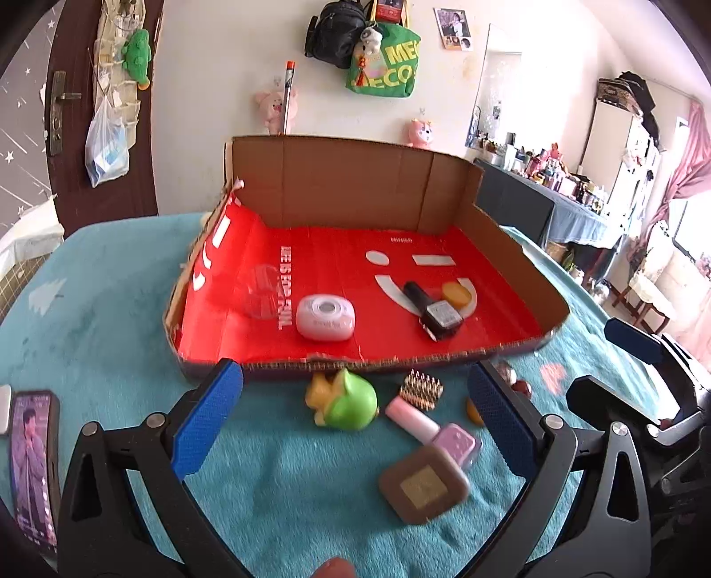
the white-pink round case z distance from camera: 8.9 inches
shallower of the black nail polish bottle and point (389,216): The black nail polish bottle
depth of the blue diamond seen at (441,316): Not in frame
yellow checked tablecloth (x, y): Not in this picture
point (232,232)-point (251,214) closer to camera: Point (232,232)
